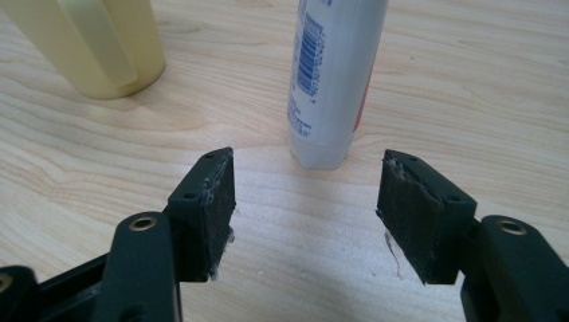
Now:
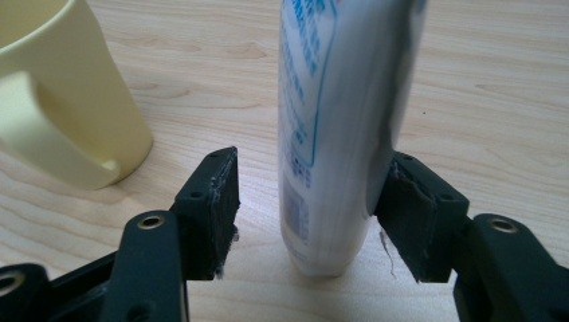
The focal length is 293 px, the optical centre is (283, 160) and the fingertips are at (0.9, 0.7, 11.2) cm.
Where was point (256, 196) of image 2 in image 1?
[262, 110]
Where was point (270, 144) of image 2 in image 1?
[275, 73]
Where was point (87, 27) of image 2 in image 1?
out of view
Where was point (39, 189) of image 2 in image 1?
[55, 97]
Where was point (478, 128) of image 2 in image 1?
[457, 71]
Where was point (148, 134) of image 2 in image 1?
[162, 58]
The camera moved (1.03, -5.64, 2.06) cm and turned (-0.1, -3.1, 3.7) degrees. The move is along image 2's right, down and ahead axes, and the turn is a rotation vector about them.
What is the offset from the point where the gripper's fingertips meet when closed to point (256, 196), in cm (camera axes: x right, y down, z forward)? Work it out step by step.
Same point in image 1: (262, 110)
Lens distortion: small
With the camera's turn undone = (262, 110) rotated by (0.1, 3.1, -3.7) degrees = (275, 111)
Disparity in y = 111 − 196 = -85 px
Pixels from centre = 111 − 160 = -49 px
Depth = (focal length × move down − pixels from centre × move ahead) ÷ disparity = (293 × (-5.64) − (-49) × 2.06) ÷ (-85) = (-1652.52 − (-100.94)) ÷ (-85) = -1551.58 ÷ (-85) = 18.3 cm
Right of the camera = (x − centre x) × depth ÷ focal length = (256 − 283) × 18.3 ÷ 293 = -1.7 cm
Down from the camera = (y − centre y) × depth ÷ focal length = (196 − 160) × 18.3 ÷ 293 = 2.2 cm
From the fingertips = (right, down, depth) − fingertips = (-1.7, 2.2, 18.3) − (0.9, 0.7, 11.2) = (-2.6, 1.5, 7.1) cm
Between the fingers? no
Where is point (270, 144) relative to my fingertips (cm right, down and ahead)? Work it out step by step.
Same point in image 1: (275, 73)
Lens distortion: small
With the camera's turn undone = (275, 73) rotated by (0.1, 3.1, -3.7) degrees = (285, 73)
Disparity in y = 73 − 144 = -71 px
Pixels from centre = 73 − 160 = -87 px
Depth = (focal length × move down − pixels from centre × move ahead) ÷ disparity = (293 × (-5.64) − (-87) × 2.06) ÷ (-71) = (-1652.52 − (-179.22)) ÷ (-71) = -1473.3 ÷ (-71) = 20.8 cm
Right of the camera = (x − centre x) × depth ÷ focal length = (270 − 283) × 20.8 ÷ 293 = -0.9 cm
Down from the camera = (y − centre y) × depth ÷ focal length = (144 − 160) × 20.8 ÷ 293 = -1.1 cm
From the fingertips = (right, down, depth) − fingertips = (-0.9, -1.1, 20.8) − (0.9, 0.7, 11.2) = (-1.8, -1.8, 9.6) cm
Between the fingers? no
